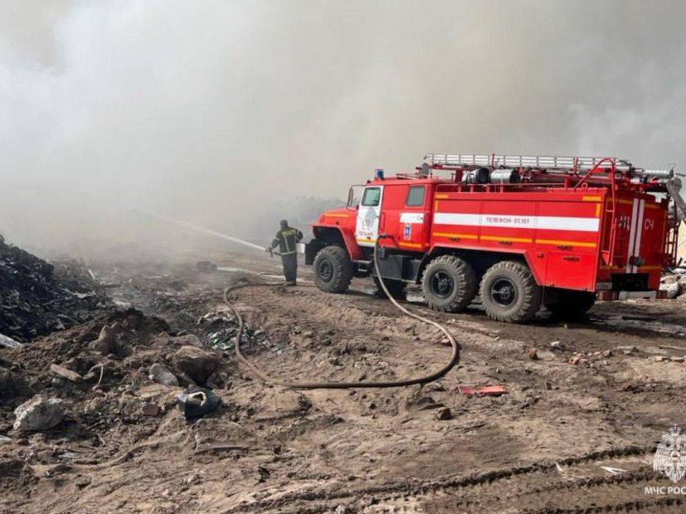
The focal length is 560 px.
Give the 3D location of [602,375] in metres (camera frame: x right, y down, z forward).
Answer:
(2.80, 1.28, 6.17)

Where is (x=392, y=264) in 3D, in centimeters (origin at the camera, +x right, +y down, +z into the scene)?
(92, 15, 1052)

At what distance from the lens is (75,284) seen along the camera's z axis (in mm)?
10800

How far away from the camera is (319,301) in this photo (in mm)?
10270

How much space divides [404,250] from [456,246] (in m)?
1.26

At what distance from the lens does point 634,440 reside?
14.4 ft

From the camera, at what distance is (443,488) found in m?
3.63

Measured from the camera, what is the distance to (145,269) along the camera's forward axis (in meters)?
14.7

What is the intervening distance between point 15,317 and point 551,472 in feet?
23.0

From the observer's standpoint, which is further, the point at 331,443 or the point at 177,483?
the point at 331,443

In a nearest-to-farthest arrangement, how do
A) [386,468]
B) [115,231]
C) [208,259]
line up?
[386,468] < [208,259] < [115,231]

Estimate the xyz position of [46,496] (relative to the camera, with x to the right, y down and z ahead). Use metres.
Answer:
(-1.94, 1.56, 3.65)

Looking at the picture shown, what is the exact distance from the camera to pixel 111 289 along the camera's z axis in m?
11.9

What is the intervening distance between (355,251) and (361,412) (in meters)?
6.22

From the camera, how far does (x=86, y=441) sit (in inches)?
178

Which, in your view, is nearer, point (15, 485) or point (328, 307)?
point (15, 485)

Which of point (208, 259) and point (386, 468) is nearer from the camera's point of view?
point (386, 468)

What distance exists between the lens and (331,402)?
5.46 m

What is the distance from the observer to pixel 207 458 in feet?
13.5

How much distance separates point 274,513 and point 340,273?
26.3 ft

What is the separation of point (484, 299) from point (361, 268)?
10.3 ft

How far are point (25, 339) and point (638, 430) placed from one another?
6.96 m

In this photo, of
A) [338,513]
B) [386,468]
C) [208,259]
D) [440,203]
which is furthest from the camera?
[208,259]
